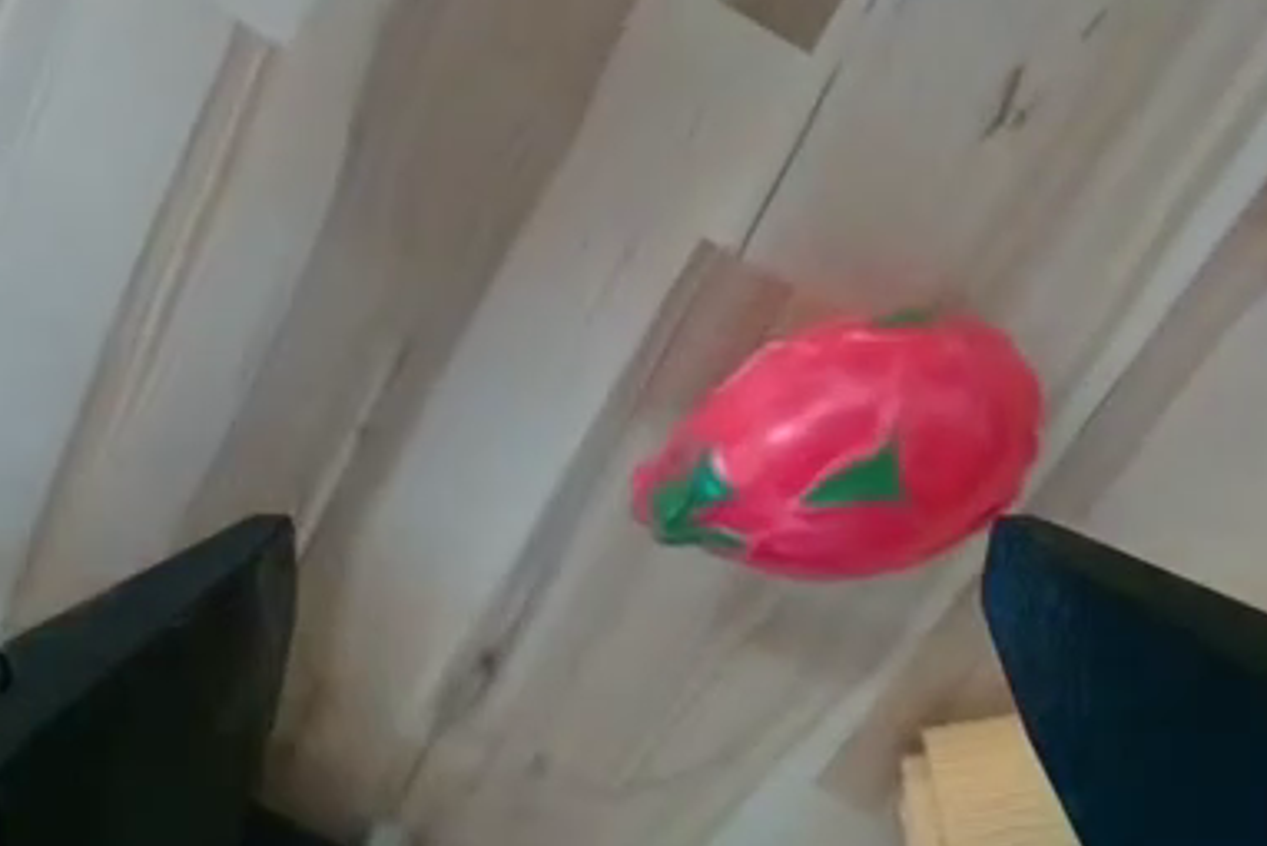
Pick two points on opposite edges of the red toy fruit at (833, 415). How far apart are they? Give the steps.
True size ≈ 4.5 cm
Endpoints: (825, 324), (849, 575)
Apparent size = √((849 − 825)² + (575 − 324)²) = 252 px
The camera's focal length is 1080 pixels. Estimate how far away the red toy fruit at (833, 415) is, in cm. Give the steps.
Depth = focal length × true size ÷ apparent size = 1080 × 4.5 ÷ 252 = 19.3 cm
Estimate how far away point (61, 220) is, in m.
0.22
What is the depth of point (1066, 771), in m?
0.09
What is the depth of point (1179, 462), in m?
0.22
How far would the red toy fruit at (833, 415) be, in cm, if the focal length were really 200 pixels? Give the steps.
Depth = focal length × true size ÷ apparent size = 200 × 4.5 ÷ 252 = 3.6 cm
